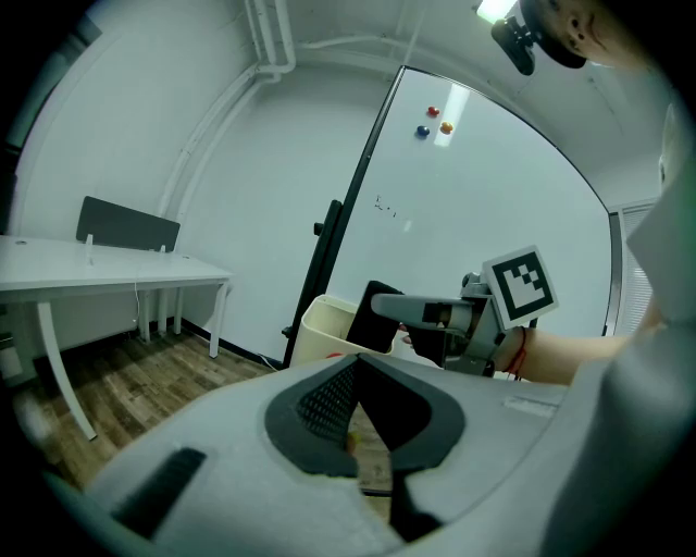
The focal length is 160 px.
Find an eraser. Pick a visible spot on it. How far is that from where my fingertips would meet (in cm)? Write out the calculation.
Where the fingertips would meet: at (362, 352), depth ≈ 11.0 cm
Eraser: at (375, 317), depth ≈ 19.4 cm
Forward = object depth − fingertip depth = 19.4 − 11.0 = 8.4 cm
Right of the fingertips ≈ 2.2 cm
Down from the fingertips ≈ -0.5 cm
Straight-line distance = √(forward² + right² + down²) = √(8.4² + 2.2² + (-0.5)²) = 8.7 cm
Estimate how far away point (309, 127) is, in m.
1.138
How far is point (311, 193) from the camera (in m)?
1.161
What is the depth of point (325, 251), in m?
0.282
